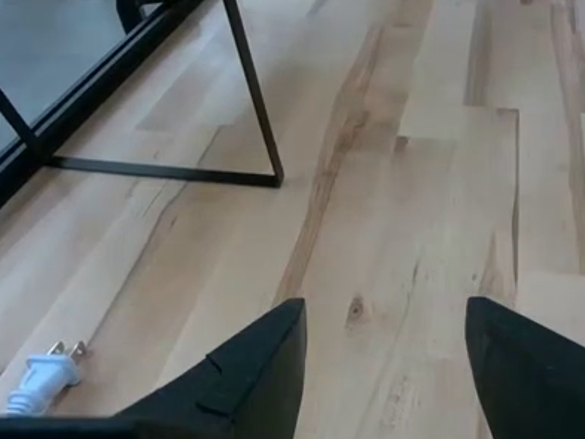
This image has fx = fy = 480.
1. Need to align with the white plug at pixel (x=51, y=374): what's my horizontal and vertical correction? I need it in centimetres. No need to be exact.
15 centimeters left, then 9 centimeters down.
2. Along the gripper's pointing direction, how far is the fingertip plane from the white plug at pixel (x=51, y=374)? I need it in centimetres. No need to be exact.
Roughly 10 centimeters.
